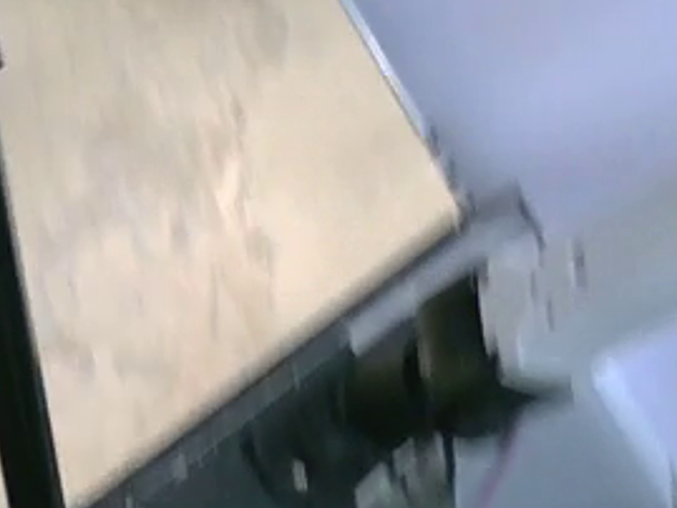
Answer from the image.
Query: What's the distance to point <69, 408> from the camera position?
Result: 55.0 centimeters
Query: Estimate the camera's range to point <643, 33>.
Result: 82.2 centimeters
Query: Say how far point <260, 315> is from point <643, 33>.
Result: 35.1 centimeters
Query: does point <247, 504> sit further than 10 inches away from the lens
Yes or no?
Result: yes
